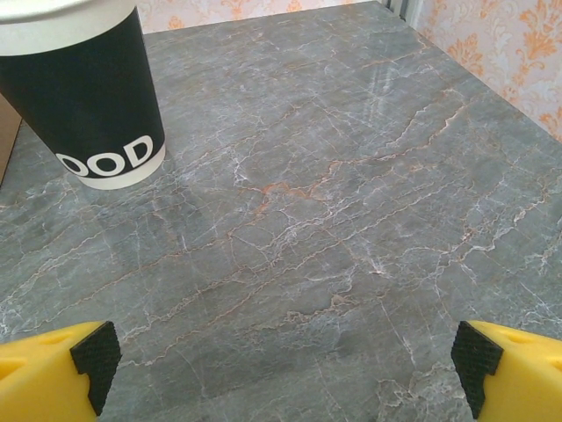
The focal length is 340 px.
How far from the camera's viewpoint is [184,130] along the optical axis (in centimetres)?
25.6

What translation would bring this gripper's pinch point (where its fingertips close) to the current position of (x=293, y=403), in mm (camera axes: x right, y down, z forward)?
(3, 45, 46)

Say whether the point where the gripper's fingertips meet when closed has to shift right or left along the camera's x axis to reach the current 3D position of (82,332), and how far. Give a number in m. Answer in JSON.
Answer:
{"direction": "left", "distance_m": 0.049}

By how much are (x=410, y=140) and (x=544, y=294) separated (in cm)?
12.5

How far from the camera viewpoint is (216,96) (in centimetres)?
28.5

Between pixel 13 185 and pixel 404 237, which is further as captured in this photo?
pixel 13 185

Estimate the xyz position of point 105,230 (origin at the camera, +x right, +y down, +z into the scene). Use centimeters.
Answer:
(-10.4, 1.3, 19.8)

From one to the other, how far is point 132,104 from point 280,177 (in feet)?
0.315

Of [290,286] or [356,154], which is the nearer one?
[290,286]

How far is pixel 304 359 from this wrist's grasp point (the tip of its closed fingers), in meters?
0.066

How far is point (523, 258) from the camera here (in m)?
0.181

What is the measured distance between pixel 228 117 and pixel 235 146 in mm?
35

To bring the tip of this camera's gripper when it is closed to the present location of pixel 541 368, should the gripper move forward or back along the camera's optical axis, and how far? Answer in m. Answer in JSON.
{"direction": "back", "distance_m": 0.028}

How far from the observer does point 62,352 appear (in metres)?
0.073

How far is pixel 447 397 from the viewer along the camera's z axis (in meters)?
0.140

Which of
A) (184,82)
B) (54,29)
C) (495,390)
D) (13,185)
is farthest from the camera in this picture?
(184,82)

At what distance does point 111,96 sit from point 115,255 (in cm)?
8.4

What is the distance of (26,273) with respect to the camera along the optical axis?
181 mm

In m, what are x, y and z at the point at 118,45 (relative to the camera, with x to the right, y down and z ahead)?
(-0.079, -0.077, 0.162)

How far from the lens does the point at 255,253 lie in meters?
0.186

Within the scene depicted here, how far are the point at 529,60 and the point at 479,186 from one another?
0.180m

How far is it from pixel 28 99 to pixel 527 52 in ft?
1.246

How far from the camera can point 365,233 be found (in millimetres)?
193

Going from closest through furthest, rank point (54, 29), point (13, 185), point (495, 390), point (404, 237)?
point (495, 390), point (54, 29), point (404, 237), point (13, 185)

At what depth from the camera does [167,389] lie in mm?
144

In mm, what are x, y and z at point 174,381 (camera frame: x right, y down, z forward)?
(-47, 74, 146)

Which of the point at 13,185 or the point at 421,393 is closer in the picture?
the point at 421,393
